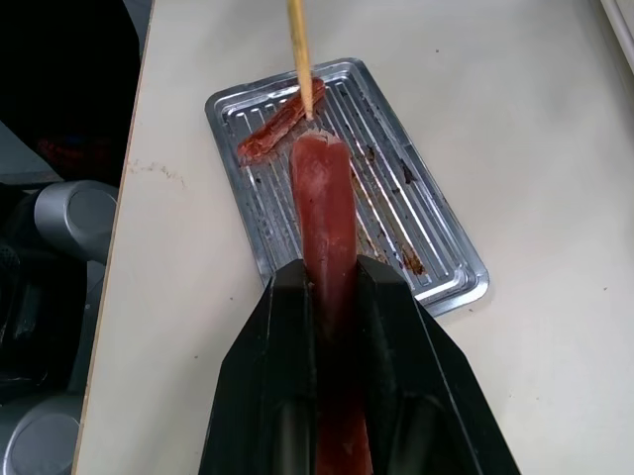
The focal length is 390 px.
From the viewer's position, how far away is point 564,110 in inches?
12.43

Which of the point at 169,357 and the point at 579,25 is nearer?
the point at 169,357

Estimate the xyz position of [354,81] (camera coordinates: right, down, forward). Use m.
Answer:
(0.036, -0.130, 0.330)

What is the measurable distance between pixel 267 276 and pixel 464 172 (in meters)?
0.170

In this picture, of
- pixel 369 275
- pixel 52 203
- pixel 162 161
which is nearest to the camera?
pixel 369 275

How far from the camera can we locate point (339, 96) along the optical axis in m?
0.324

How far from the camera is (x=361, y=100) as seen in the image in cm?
32.3

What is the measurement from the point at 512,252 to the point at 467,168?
0.073m

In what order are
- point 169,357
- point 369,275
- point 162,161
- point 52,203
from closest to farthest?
point 369,275 → point 169,357 → point 162,161 → point 52,203

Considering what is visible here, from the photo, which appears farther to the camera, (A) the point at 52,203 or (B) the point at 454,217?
(A) the point at 52,203

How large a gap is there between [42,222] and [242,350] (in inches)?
17.63

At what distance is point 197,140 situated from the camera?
0.319m

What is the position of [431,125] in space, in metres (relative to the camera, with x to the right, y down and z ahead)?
(0.097, -0.090, 0.319)

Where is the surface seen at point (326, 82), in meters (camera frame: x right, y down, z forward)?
(0.012, -0.129, 0.329)

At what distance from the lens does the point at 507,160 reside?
30.3cm

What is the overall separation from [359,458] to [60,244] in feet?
1.454

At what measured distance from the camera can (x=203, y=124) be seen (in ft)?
1.069

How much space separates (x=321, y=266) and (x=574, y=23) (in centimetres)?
40.0

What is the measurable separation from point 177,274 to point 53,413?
20.8 centimetres

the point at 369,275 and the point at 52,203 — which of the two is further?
the point at 52,203

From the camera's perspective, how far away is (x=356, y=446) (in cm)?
8.2

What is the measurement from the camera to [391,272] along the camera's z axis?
0.276 ft

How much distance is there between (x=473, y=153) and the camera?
1.008 ft
